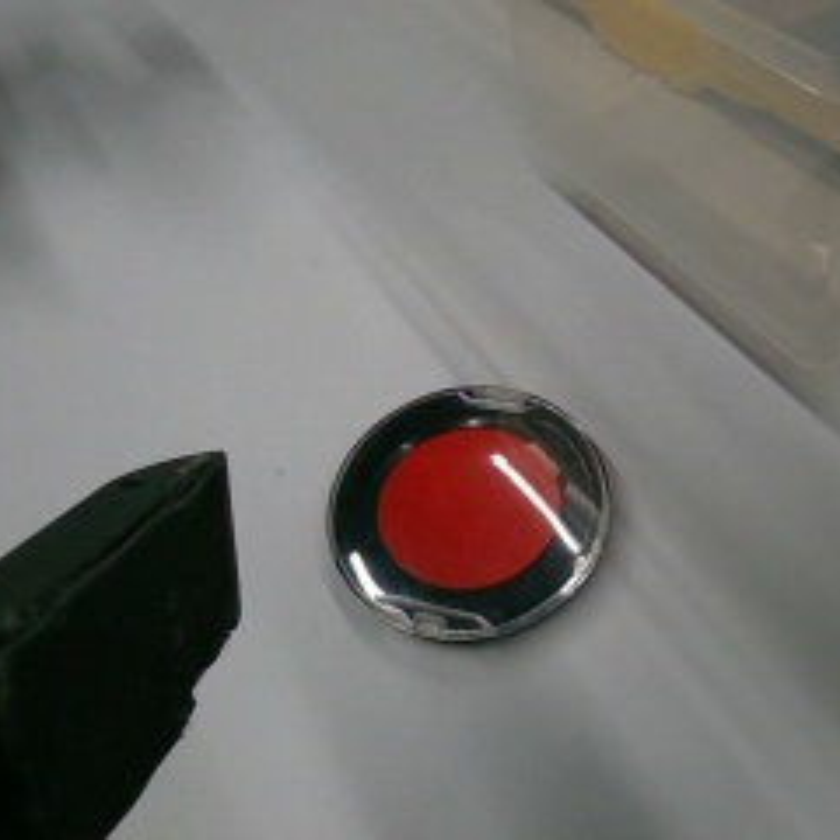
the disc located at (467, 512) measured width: 6 centimeters
